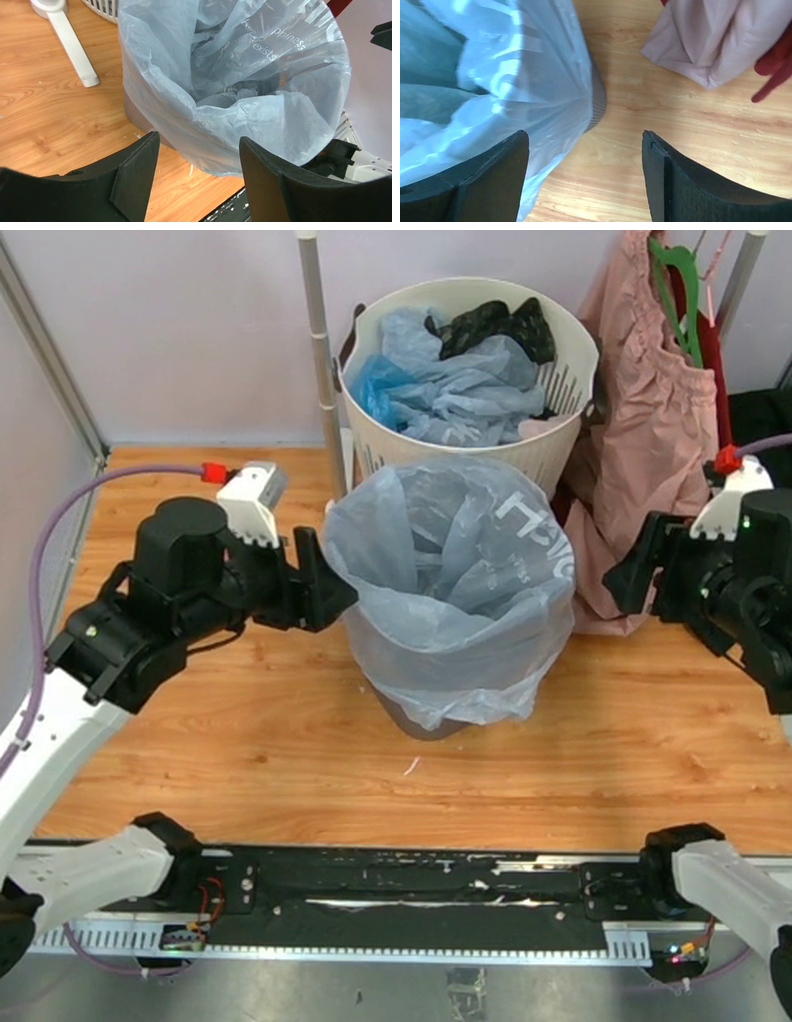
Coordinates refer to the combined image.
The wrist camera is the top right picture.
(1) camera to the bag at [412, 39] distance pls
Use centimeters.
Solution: around 31.4 cm
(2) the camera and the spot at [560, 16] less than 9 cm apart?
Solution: no
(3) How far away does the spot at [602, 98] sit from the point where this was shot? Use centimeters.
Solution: around 45.3 cm
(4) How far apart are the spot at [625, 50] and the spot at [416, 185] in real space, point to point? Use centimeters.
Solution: around 41.7 cm
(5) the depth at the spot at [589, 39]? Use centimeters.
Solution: around 48.6 cm
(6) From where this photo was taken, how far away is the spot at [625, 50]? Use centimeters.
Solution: around 46.8 cm
